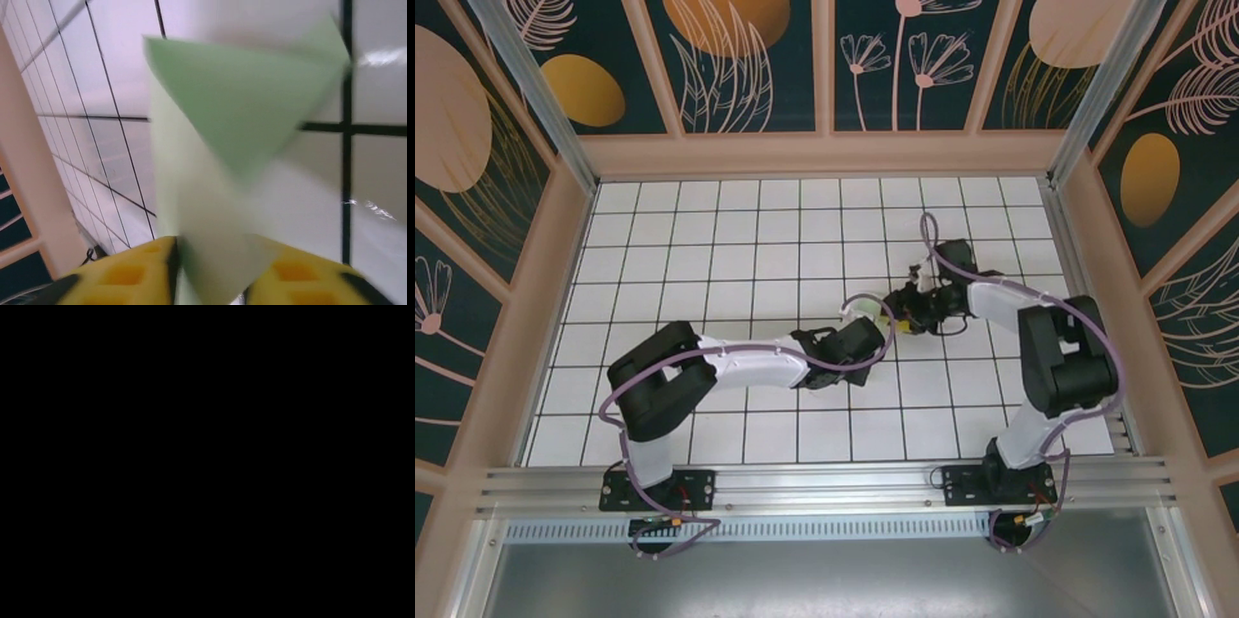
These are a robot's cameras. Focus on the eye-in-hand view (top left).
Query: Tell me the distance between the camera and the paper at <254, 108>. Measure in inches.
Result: 4.1in.
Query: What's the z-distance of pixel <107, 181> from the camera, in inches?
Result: 13.5in.
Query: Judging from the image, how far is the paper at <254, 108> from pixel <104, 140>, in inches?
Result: 9.2in.
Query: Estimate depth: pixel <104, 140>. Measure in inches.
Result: 11.5in.
